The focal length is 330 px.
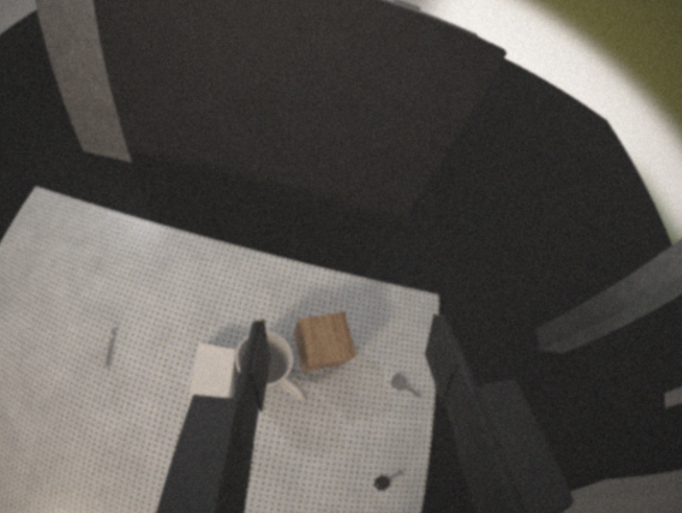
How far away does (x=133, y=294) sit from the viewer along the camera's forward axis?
1.399 feet

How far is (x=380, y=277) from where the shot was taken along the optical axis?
1495 millimetres

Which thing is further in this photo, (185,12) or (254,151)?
(254,151)

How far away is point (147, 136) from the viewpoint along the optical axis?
2.427 ft

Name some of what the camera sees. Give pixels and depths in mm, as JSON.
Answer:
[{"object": "block", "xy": [324, 341], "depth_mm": 411}, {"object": "key", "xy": [401, 383], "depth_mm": 467}, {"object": "mug", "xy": [276, 365], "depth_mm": 436}]

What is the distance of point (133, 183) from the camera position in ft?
4.580

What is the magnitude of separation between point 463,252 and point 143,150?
5.089 ft

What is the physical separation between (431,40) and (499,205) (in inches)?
68.21

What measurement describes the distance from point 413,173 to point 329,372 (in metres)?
0.507

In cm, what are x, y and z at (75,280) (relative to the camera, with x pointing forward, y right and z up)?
(40.4, -42.0, -4.8)

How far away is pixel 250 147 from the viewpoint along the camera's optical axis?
2.456 feet

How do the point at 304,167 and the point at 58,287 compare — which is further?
the point at 304,167

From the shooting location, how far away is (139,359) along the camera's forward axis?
0.387 metres

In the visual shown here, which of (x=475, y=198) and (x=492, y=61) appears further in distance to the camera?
(x=475, y=198)

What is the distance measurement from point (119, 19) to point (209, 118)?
325 mm

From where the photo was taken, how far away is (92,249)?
435 millimetres

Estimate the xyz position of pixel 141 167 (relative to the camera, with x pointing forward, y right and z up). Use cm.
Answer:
(85.3, -61.0, 26.4)

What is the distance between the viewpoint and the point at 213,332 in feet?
1.436
